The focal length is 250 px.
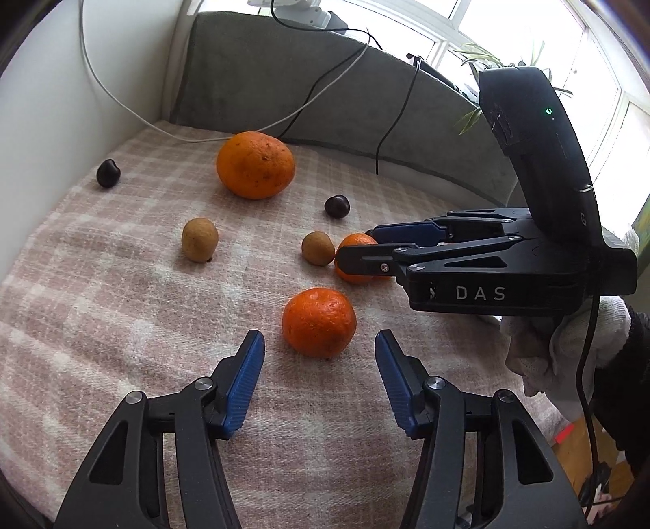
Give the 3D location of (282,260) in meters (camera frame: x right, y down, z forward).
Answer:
(-0.028, -0.007, 0.182)

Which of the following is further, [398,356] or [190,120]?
[190,120]

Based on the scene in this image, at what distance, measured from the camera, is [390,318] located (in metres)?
0.177

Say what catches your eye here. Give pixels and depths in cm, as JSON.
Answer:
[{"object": "small mandarin", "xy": [319, 322], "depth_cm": 12.1}, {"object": "pink-and-cream plaid cloth", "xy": [122, 325], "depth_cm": 10.4}]

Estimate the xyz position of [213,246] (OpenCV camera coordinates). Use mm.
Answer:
(-70, -16, 153)

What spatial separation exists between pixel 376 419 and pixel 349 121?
0.377 metres

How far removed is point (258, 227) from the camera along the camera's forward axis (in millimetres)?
200

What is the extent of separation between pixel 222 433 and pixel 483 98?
19.8 centimetres

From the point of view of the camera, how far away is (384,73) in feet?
0.894

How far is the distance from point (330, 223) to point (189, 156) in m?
0.185

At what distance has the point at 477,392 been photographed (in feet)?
0.499

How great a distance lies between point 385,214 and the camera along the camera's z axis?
28.8 cm

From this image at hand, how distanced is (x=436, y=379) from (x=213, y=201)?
209mm

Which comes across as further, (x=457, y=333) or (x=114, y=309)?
(x=457, y=333)

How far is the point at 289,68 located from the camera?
26.7cm

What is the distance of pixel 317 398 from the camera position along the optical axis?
0.121m

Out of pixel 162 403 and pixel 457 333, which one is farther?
pixel 457 333

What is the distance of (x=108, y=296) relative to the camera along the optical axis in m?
0.111
